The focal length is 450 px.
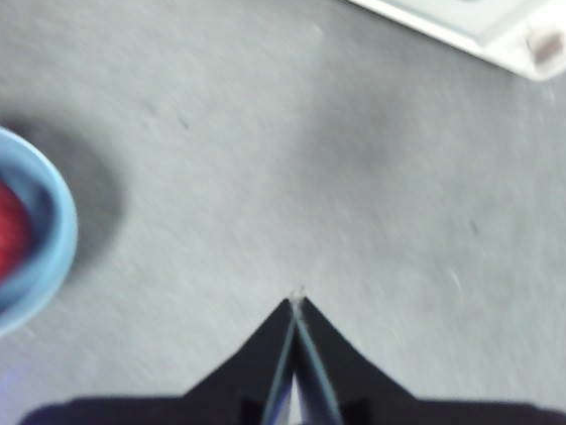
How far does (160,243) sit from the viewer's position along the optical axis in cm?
31.6

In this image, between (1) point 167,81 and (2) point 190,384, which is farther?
(1) point 167,81

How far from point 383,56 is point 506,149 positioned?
0.14m

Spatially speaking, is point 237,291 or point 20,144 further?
point 237,291

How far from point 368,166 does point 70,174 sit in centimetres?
21.7

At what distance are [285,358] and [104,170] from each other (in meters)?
0.26

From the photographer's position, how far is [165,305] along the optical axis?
31.2 centimetres

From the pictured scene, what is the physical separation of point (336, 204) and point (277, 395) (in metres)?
0.27

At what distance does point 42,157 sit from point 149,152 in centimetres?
7.9

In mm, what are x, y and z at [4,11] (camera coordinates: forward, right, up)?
(308, -183, 132)

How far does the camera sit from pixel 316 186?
350 mm

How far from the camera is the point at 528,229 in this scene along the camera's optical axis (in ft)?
1.29

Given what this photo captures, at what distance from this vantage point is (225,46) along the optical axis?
1.130 feet

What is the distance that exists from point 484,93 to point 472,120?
2.9cm

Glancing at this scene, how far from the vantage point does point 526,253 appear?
15.39 inches

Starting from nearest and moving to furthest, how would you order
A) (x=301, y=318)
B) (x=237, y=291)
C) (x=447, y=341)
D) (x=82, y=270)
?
1. (x=301, y=318)
2. (x=82, y=270)
3. (x=237, y=291)
4. (x=447, y=341)

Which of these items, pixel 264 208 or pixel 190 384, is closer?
pixel 190 384

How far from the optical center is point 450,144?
1.263 ft

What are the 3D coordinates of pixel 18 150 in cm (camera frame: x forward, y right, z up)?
(25.8, -14.6, 3.4)

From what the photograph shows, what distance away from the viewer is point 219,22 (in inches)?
13.60

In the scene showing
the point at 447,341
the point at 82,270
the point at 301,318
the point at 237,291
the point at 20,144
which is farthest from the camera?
the point at 447,341

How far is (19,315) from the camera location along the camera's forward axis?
245 millimetres

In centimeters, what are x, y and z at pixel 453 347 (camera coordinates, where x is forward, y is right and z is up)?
(36.2, 13.8, -10.9)
